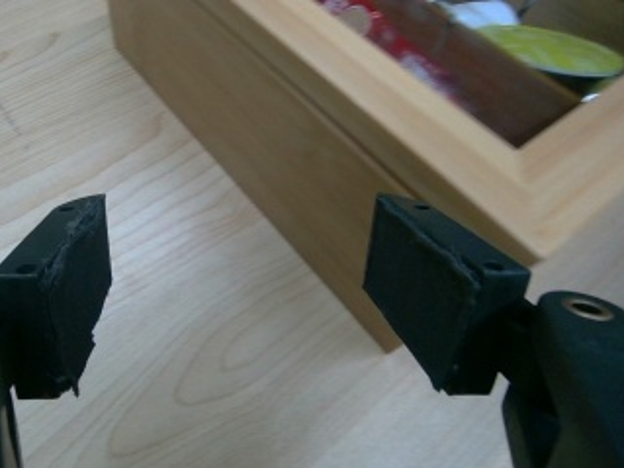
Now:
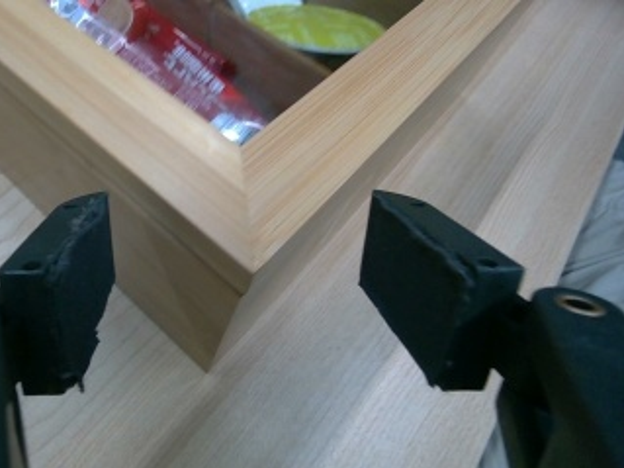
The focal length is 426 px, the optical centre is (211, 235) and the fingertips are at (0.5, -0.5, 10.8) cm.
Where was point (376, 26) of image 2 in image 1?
[609, 52]
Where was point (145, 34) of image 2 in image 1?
[379, 40]
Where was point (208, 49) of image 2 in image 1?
[432, 62]
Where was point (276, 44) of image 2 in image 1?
[514, 62]
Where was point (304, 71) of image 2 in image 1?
[543, 89]
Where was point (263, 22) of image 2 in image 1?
[494, 40]
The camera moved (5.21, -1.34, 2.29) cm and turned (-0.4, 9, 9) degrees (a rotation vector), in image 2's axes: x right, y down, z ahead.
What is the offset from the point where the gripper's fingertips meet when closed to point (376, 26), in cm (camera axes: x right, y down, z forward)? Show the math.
In image 1: (609, 52)
Lens distortion: small
Without the rotation = (609, 52) rotated by (0.4, -9, -9) degrees = (472, 21)
Shift in x = 472 - 376 = 96 px
Pixels from centre = 472 - 211 = 261 px
Depth = (focal length * move right - pixels from centre * move ahead) / shift = (426 * 5.21 - 261 * 2.29) / 96 = (2219.46 - 597.69) / 96 = 1621.77 / 96 = 16.9 cm
Right of the camera = (x - centre x) * depth / focal length = (376 - 211) * 16.9 / 426 = 6.5 cm
Down from the camera = (y - centre y) * depth / focal length = (26 - 235) * 16.9 / 426 = -8.3 cm
Offset = (right, down, depth) - fingertips = (6.5, -8.3, 16.9) - (0.5, -0.5, 10.8) = (6.0, -7.8, 6.1) cm
Would closing now pinch that exact spot? no
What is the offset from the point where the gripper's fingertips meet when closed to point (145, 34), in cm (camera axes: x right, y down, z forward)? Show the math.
In image 1: (379, 40)
Lens distortion: small
Without the rotation = (379, 40) rotated by (0.4, -9, -9) degrees = (275, 27)
Shift in x = 275 - 145 = 130 px
Pixels from centre = 275 - 211 = 64 px
Depth = (focal length * move right - pixels from centre * move ahead) / shift = (426 * 5.21 - 64 * 2.29) / 130 = (2219.46 - 146.56) / 130 = 2072.9 / 130 = 15.9 cm
Right of the camera = (x - centre x) * depth / focal length = (145 - 211) * 15.9 / 426 = -2.5 cm
Down from the camera = (y - centre y) * depth / focal length = (34 - 235) * 15.9 / 426 = -7.5 cm
Offset = (right, down, depth) - fingertips = (-2.5, -7.5, 15.9) - (0.5, -0.5, 10.8) = (-3.0, -7.0, 5.1) cm
Would closing now pinch that exact spot? no
